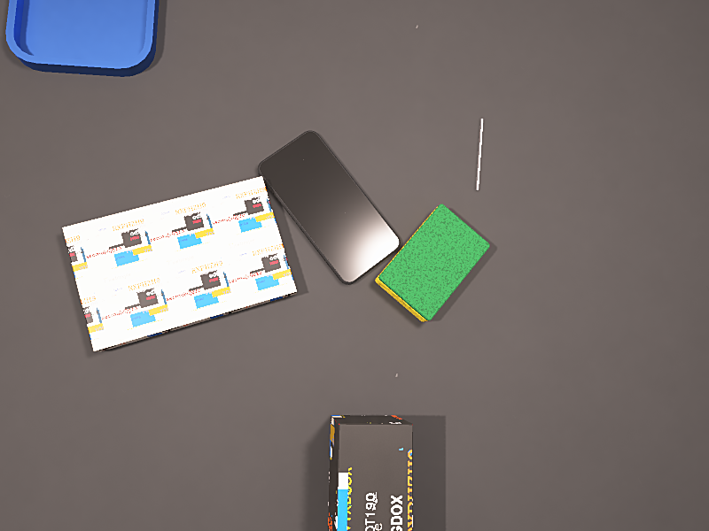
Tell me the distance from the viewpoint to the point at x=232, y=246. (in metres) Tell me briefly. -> Close to 0.530m.
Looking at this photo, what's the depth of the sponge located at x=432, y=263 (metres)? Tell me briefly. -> It's about 0.548m away.
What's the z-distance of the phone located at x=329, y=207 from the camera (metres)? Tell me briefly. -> Approximately 0.562m.
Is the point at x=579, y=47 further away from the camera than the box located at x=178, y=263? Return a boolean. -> True
